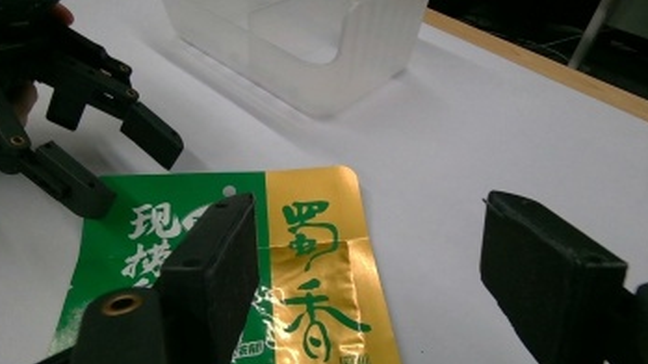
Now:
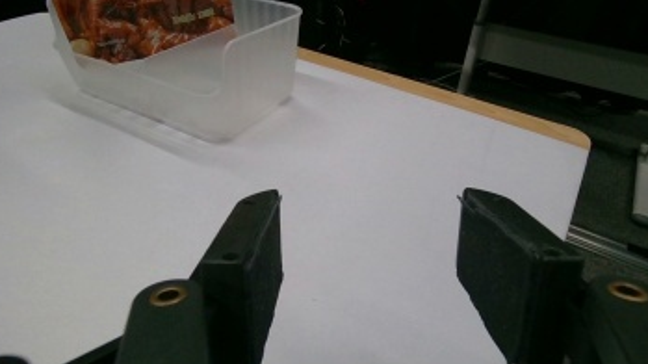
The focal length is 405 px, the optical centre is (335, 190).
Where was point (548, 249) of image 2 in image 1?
on the gripper
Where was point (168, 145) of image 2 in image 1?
[263, 114]
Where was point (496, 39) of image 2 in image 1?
[636, 3]
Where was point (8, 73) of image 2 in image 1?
[109, 8]
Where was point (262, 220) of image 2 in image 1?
on the gripper
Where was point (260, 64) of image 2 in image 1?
[382, 30]
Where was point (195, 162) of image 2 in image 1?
[292, 139]
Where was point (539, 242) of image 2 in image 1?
on the gripper
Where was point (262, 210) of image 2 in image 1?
on the gripper
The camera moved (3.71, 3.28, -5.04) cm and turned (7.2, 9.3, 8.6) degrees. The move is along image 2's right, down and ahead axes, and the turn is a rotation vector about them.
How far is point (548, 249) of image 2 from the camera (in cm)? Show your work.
In image 1: it moves with the camera, so can't triangulate
Depth by eye ≈ 6.9 cm
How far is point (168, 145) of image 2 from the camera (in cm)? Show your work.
In image 1: (263, 114)
Lens distortion: small
Without the rotation = (263, 114) rotated by (-7.2, -9.3, -8.6) degrees = (187, 180)
Disparity in y = 180 - 145 = 35 px
Pixels from centre = 180 - 190 = -10 px
Depth = (focal length · move down - pixels from centre · move ahead) / disparity = (405 · 3.28 - (-10) · (-5.04)) / 35 = (1328.4 - 50.4) / 35 = 1278 / 35 = 36.5 cm
